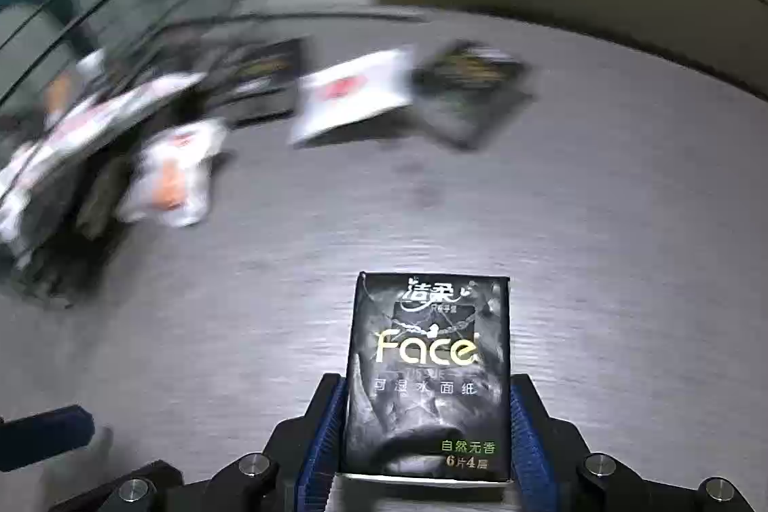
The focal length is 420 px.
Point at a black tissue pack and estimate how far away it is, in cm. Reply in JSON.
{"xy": [429, 352], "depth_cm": 11.8}
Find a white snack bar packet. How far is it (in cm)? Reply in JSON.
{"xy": [169, 186], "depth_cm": 19.8}
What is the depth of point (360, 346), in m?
0.12
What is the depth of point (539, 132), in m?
0.20
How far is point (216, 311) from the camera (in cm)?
17.4
